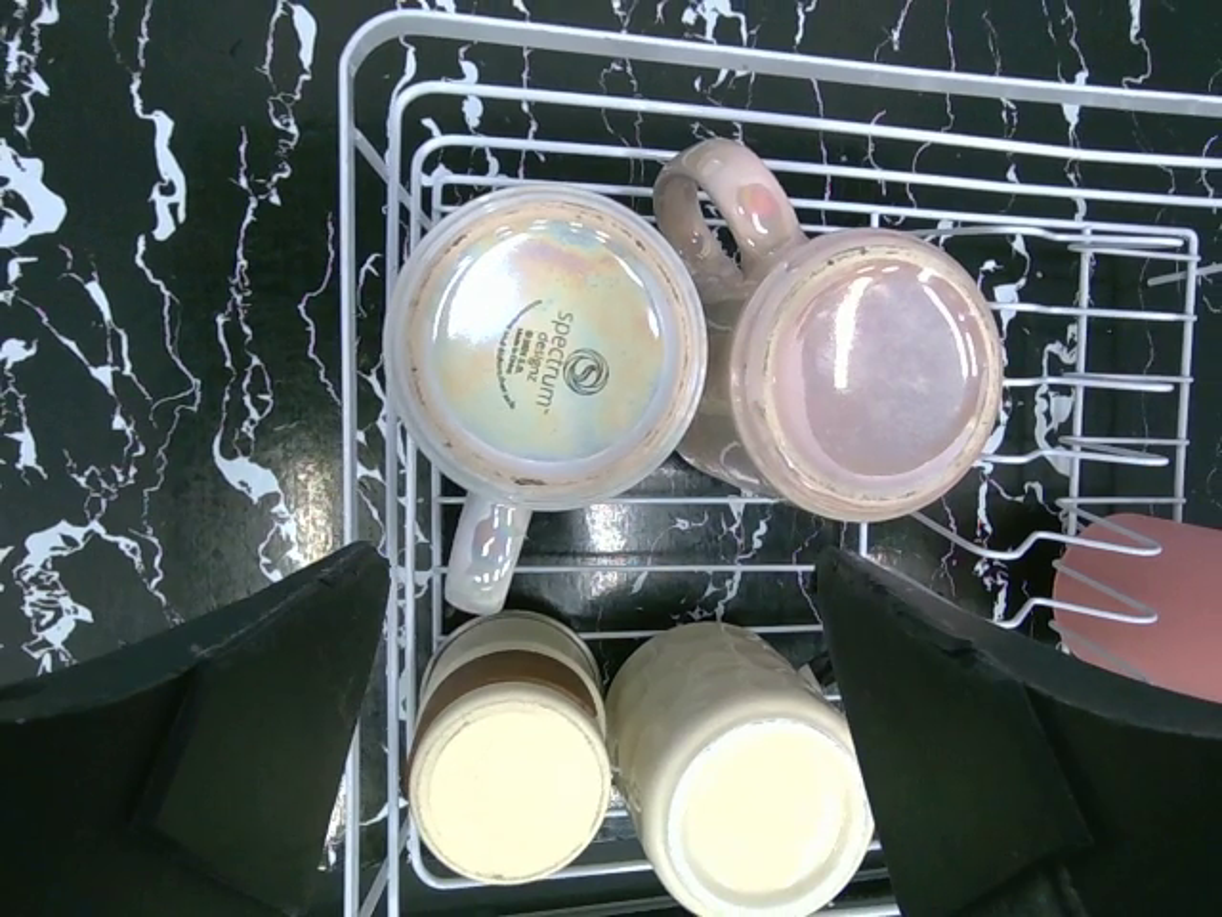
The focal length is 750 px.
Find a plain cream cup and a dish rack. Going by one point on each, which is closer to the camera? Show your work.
Plain cream cup: pixel (506, 782), depth ≈ 23.3 cm
Dish rack: pixel (1131, 285), depth ≈ 38.3 cm
Comparison: 23.3 < 38.3
Closer to the camera: plain cream cup
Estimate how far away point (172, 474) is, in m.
0.309
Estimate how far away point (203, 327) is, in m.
0.309
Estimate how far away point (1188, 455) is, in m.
0.392
